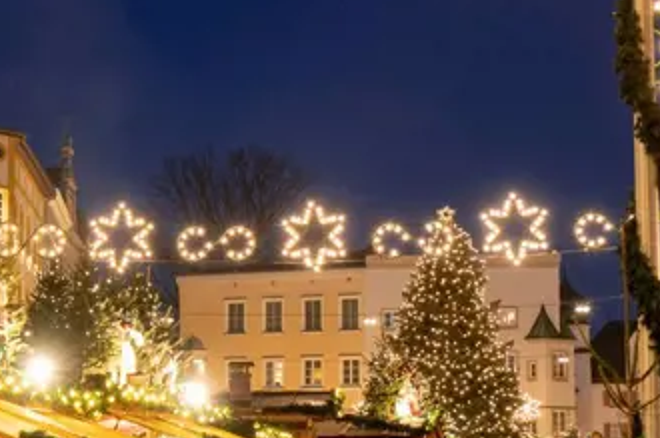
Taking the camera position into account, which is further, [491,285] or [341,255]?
[491,285]

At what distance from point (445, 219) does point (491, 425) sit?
8.04m

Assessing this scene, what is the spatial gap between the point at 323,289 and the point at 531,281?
1005cm

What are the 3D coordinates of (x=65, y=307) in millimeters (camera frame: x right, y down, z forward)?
(-5792, 1922, 35862)

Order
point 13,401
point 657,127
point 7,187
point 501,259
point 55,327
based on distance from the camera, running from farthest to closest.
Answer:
1. point 501,259
2. point 7,187
3. point 55,327
4. point 13,401
5. point 657,127

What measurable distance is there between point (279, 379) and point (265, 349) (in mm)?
1523

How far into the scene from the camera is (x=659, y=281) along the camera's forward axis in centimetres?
1134

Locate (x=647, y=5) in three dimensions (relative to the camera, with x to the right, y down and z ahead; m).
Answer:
(2.15, -1.46, 11.43)

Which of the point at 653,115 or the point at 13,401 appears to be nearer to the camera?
the point at 653,115

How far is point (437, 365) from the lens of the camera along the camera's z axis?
61.0m

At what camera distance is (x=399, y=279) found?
2912 inches

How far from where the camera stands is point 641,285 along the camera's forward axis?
1127 centimetres

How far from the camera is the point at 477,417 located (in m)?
60.5

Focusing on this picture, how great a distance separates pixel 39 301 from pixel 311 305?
3888 cm

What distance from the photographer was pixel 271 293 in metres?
75.5

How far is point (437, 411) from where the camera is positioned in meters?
54.6

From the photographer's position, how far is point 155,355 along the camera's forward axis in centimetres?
3167

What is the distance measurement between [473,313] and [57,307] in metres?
28.1

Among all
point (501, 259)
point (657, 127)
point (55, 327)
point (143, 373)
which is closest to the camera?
point (657, 127)

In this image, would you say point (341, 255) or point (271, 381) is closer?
point (341, 255)

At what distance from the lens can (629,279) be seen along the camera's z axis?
11383 millimetres

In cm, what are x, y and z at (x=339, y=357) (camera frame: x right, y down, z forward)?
(40, 622, 7450)

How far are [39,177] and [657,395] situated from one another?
178 ft
